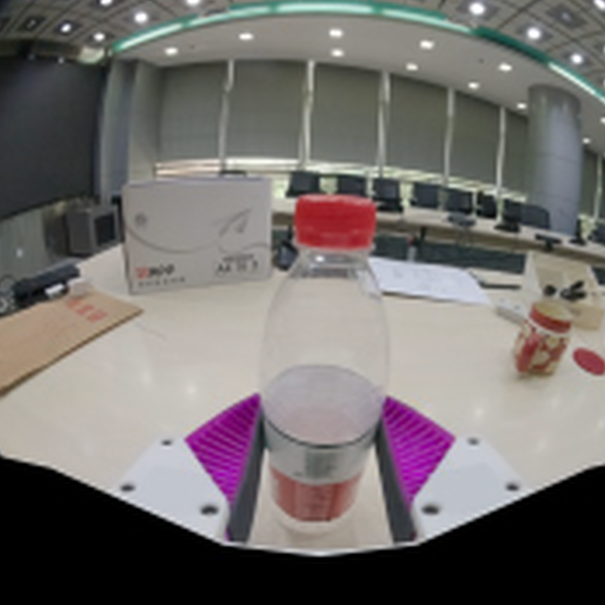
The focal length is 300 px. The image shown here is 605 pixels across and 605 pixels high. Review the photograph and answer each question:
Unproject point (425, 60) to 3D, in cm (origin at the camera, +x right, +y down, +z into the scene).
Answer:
(177.5, -354.3, 311.0)

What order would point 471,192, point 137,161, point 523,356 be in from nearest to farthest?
point 523,356 < point 137,161 < point 471,192

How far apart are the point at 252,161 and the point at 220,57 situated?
6.451 ft

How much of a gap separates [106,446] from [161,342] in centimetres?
20.6

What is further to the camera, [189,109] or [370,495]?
[189,109]

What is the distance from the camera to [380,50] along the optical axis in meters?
3.07

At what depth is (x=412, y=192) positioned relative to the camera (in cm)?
445.0

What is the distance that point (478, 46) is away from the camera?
2.19 metres

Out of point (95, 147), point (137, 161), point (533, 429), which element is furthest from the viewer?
point (137, 161)

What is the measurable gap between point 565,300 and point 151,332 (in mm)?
805

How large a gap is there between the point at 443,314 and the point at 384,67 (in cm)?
508.5

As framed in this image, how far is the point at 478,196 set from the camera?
460.4 centimetres

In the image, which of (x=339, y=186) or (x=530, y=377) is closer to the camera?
(x=530, y=377)

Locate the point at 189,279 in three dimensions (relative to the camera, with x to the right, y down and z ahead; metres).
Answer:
(-0.232, -0.043, 0.593)

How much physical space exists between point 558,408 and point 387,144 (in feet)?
17.18

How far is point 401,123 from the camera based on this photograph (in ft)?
14.27

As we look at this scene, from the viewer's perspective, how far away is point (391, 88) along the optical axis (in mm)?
4075

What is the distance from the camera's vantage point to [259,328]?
471 mm

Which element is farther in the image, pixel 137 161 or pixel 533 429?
pixel 137 161

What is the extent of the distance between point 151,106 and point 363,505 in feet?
17.74

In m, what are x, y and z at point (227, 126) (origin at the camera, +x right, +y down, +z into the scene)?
(-1.282, -2.853, 4.297)

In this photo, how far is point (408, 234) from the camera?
1756mm

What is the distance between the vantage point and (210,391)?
0.33 m
